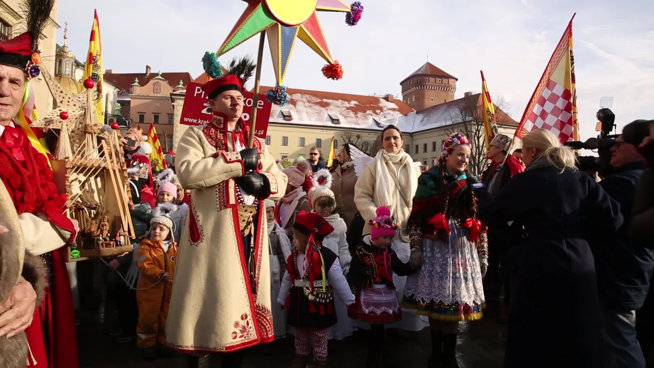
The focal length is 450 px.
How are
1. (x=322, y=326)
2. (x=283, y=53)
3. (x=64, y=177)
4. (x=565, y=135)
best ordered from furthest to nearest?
1. (x=565, y=135)
2. (x=322, y=326)
3. (x=283, y=53)
4. (x=64, y=177)

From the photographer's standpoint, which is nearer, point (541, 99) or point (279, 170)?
point (279, 170)

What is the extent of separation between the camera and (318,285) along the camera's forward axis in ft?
13.5

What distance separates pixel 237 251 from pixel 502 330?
385 cm

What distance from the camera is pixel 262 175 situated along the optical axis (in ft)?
8.87

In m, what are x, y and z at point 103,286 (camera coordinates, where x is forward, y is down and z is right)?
(5.97, 1.35, -2.95)

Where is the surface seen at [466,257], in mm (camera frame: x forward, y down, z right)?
(3906, 635, 1205)

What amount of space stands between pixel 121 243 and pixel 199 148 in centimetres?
98

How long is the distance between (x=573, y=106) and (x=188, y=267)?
5462 millimetres

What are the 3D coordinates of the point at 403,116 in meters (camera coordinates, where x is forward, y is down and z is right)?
(62.59, -9.29, 10.61)

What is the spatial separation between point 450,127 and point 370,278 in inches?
2006

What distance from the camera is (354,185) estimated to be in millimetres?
5520

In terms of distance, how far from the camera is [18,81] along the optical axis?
6.93ft

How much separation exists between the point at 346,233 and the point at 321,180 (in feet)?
2.80

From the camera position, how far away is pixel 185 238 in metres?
2.68

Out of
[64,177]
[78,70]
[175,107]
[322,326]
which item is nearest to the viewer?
[64,177]

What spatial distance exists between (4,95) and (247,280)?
1520 mm

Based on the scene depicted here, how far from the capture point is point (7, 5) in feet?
21.0

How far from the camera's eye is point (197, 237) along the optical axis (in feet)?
8.63

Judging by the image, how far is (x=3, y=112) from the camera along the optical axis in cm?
207

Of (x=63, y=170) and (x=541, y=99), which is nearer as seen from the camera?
(x=63, y=170)

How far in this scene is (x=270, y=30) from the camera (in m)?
2.87

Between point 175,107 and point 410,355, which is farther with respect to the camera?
point 175,107
